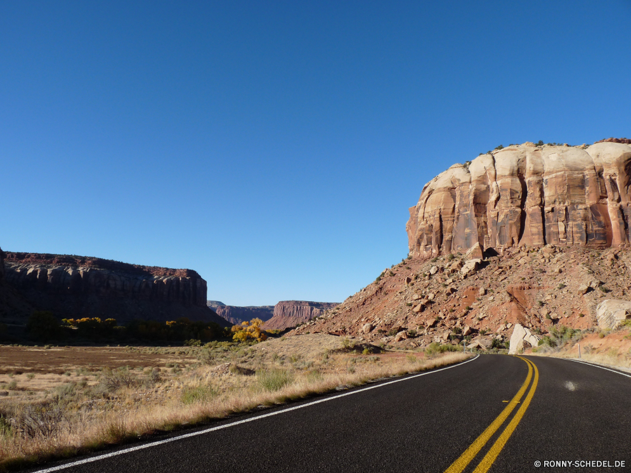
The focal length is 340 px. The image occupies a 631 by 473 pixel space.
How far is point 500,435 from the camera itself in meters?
5.22

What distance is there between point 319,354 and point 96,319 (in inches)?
2701

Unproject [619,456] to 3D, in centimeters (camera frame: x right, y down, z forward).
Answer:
(395, 286, 445)

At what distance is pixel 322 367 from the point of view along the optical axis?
2365 centimetres

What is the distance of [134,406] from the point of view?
12172 mm

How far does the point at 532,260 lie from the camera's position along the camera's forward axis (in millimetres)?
57740

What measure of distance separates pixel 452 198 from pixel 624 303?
4015 cm

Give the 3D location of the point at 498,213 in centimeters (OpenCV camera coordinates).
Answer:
(3489, -438, 6559)

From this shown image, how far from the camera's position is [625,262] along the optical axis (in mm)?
51372

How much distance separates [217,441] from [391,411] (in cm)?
357

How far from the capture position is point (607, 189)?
59037 mm

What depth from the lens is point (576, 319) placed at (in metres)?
44.2

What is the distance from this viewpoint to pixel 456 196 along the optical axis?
72524 mm

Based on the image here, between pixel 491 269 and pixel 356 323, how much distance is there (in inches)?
1007

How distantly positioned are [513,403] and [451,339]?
44405 mm

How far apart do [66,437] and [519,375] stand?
14.1m

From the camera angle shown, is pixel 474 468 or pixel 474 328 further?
pixel 474 328

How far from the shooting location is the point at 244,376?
19915 millimetres

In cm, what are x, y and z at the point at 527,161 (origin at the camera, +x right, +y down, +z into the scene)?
(4128, -1444, 6672)

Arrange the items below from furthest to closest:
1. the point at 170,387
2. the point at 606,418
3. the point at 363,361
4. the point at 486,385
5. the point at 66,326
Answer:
the point at 66,326
the point at 363,361
the point at 170,387
the point at 486,385
the point at 606,418

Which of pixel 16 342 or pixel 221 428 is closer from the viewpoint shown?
pixel 221 428

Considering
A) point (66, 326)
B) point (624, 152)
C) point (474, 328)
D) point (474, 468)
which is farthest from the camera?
point (66, 326)

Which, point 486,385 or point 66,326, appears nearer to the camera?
point 486,385
